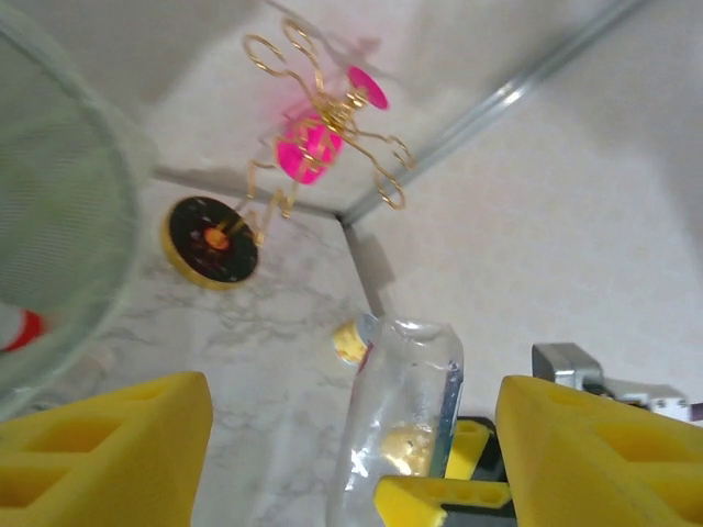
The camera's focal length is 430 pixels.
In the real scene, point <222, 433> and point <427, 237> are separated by 21.2 in, point to point.
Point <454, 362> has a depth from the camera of 8.8 in.
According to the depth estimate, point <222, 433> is 20.7 in from the camera.
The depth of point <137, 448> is 2.6 in.
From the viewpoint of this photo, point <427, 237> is 34.5 in away.
